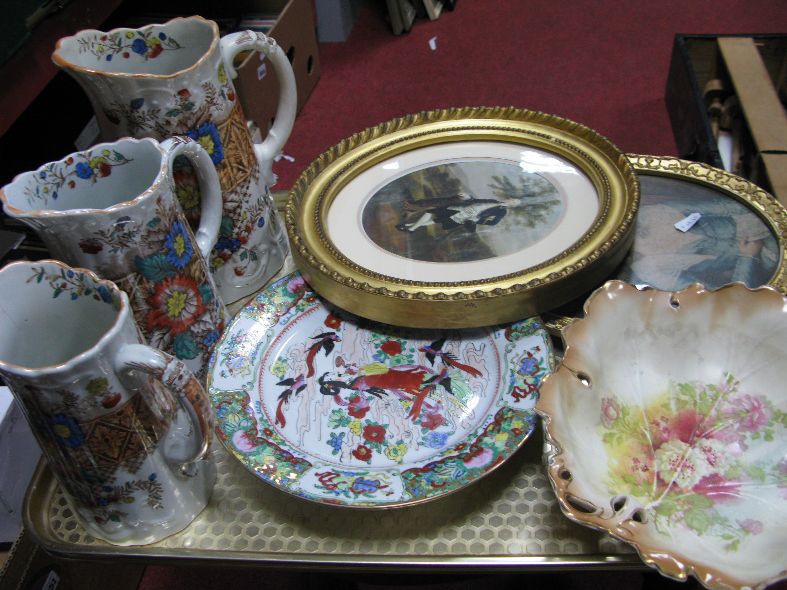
range to the brass serving tray at [355, 535]: 0.650 metres.
range to the famille rose plate at [371, 398]: 0.708 metres.
range to pixel [364, 448]: 0.672 metres.
range to pixel [438, 169]: 0.837 metres.
range to pixel [117, 184]: 0.673 metres.
range to pixel [604, 186]: 0.772 metres.
